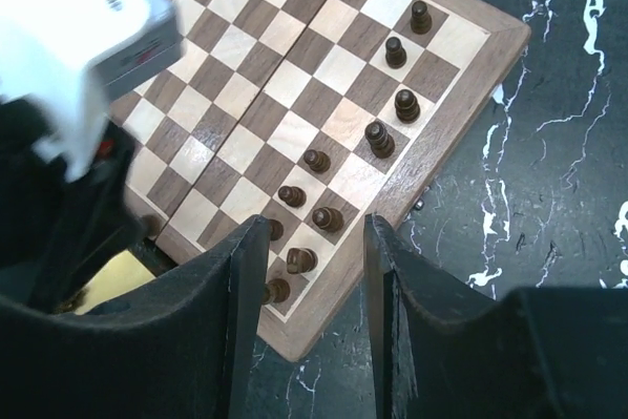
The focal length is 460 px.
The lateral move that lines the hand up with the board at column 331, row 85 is 0.006 metres right.
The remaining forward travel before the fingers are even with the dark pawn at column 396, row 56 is 0.181 metres.
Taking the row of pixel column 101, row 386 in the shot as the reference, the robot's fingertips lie above it.
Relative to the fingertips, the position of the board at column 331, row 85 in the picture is higher.
